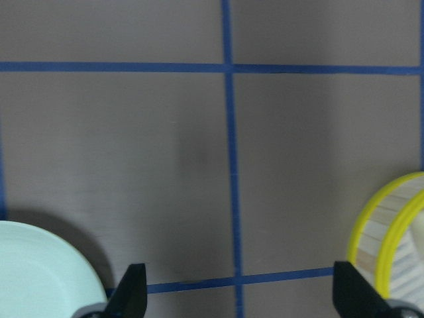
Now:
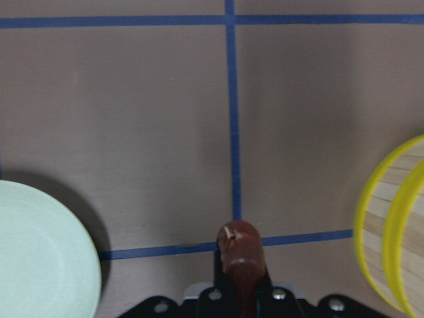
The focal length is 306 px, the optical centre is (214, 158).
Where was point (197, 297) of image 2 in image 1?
on the gripper
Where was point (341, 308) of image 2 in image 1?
on the gripper
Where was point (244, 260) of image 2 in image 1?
moved
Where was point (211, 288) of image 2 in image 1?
on the gripper
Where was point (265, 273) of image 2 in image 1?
on the gripper
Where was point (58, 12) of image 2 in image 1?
[109, 61]
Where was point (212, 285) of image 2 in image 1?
on the gripper
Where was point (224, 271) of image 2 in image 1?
on the gripper
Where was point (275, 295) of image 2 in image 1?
on the gripper
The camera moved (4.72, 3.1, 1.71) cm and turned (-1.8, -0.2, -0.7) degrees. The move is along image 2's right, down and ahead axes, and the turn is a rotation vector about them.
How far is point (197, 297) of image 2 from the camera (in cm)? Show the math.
In image 1: it moves with the camera, so can't triangulate
Estimated depth ≈ 11.5 cm
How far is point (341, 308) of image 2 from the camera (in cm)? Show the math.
In image 1: it moves with the camera, so can't triangulate
Estimated depth ≈ 10.3 cm
